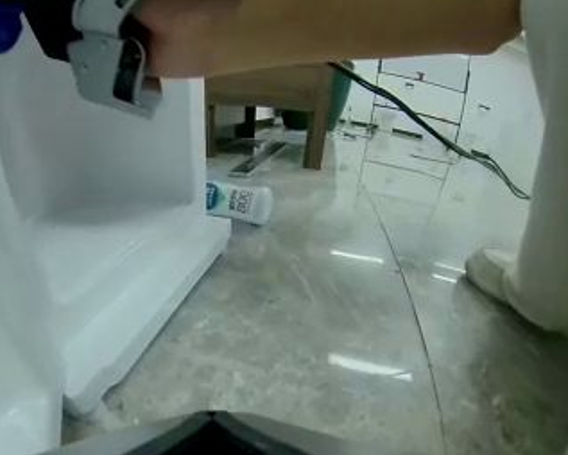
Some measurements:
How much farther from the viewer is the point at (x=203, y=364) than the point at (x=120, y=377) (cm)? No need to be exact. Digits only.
6

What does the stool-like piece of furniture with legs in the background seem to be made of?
Wood

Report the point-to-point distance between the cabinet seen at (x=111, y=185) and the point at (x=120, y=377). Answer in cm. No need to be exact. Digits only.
25

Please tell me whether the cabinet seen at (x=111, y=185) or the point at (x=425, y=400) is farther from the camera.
cabinet seen at (x=111, y=185)

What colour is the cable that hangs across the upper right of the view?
The cable is black.

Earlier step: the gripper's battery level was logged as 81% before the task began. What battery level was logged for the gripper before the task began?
81%

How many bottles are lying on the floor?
There is one bottle lying on the floor.

